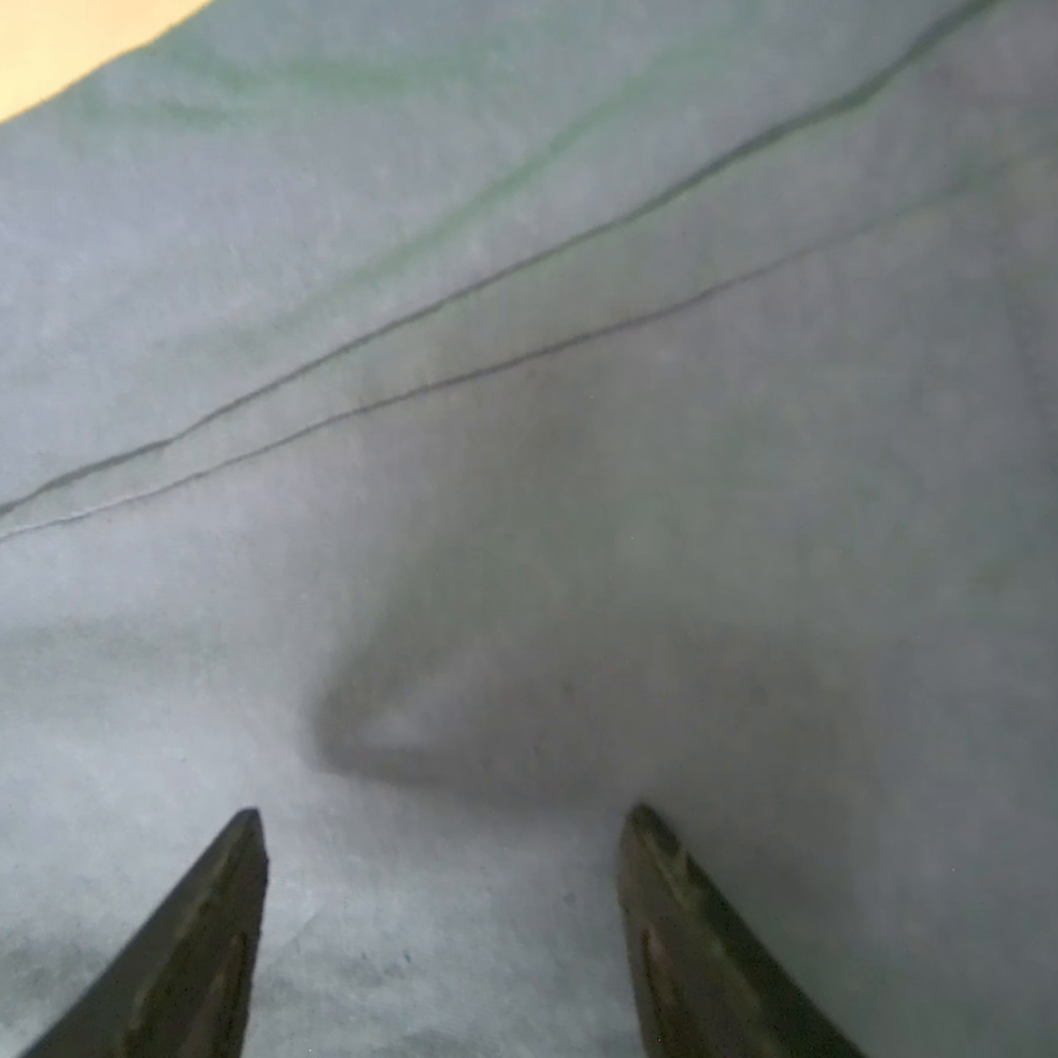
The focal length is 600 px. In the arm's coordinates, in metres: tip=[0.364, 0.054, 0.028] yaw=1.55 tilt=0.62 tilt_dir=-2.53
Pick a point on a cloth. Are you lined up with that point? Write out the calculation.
Cloth: at (524, 456)
Where the gripper would land if it went straight down: (472, 816)
Gap right in the image ≈ 0.011 m
Gap up in the image ≈ 0.060 m
Image right, in the arm's axes = (cos(yaw), sin(yaw)) = (cos(1.55), sin(1.55)) = (0.021, 1.000)
Image up, in the arm's axes = (-sin(yaw), cos(yaw)) = (-1.000, 0.021)
Move = gap right × image right + gap up × image up = 0.011 × (0.021, 1.000) + 0.060 × (-1.000, 0.021) = (-0.060, 0.012) m
Target = tip + move = (0.364, 0.054) + (-0.060, 0.012) = (0.304, 0.066) m
Length of the move = √((-0.060)² + 0.012²) = 0.061 m
Lined up (within 0.02 m)? 0.061 ≥ 0.02, so no
